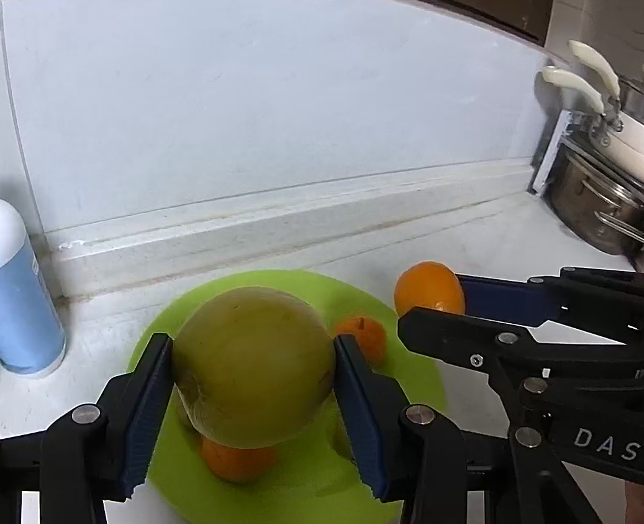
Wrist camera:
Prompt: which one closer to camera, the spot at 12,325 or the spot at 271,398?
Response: The spot at 271,398

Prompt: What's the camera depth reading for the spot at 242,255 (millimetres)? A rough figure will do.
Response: 349 millimetres

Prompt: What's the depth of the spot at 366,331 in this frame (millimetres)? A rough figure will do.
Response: 264 millimetres

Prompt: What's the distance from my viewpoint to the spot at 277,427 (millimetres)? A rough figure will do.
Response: 96 millimetres

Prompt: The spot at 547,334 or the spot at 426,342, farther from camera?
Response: The spot at 547,334

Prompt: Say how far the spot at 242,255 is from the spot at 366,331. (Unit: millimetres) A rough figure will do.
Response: 146 millimetres

